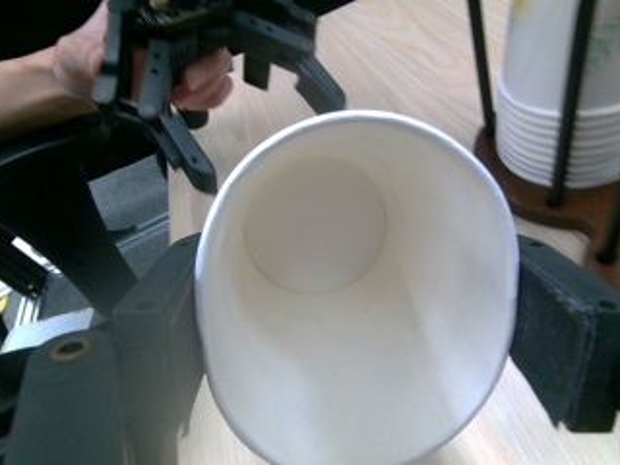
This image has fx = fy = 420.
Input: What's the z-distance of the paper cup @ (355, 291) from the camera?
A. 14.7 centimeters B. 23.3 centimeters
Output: A
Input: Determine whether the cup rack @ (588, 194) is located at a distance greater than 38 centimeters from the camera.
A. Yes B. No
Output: B
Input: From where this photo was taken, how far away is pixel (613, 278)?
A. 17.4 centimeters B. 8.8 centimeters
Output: A
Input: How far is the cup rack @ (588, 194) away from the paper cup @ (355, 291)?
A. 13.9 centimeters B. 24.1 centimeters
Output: A
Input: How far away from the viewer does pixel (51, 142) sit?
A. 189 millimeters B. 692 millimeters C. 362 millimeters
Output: C
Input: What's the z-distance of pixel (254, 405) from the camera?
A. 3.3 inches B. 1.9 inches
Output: A
